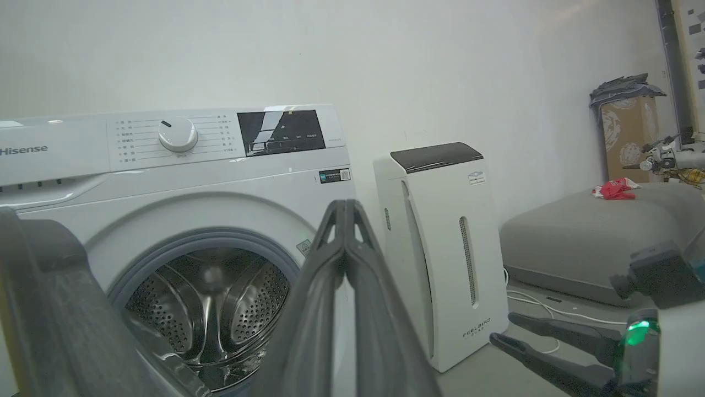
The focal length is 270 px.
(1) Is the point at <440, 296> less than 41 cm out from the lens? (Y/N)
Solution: N
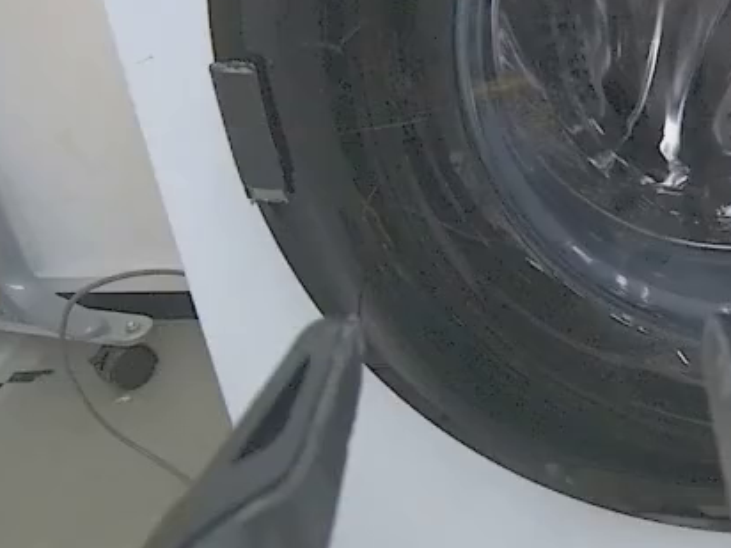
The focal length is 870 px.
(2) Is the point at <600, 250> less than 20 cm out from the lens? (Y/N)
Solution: N
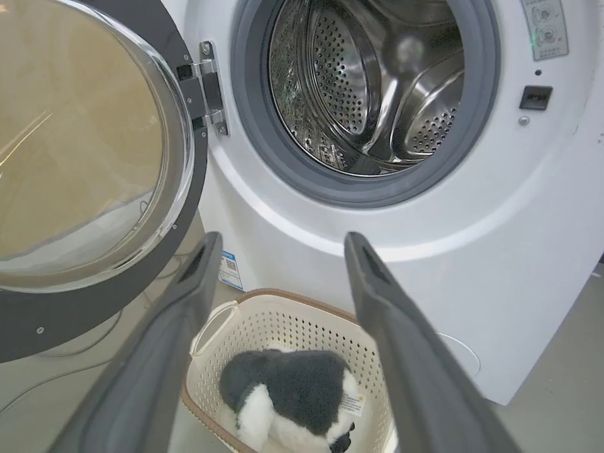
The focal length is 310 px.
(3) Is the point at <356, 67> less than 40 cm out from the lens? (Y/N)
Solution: N
